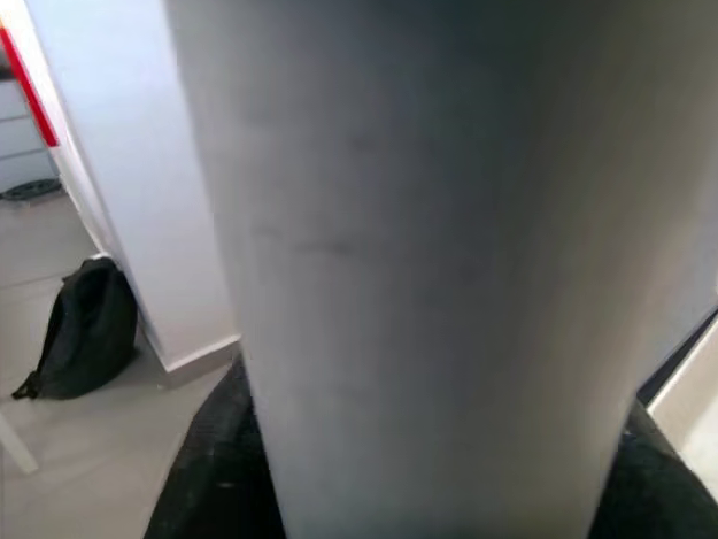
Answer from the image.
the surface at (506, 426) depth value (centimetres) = 6
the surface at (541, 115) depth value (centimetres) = 5
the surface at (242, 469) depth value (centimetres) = 6
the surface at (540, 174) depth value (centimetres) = 5
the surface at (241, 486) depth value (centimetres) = 6
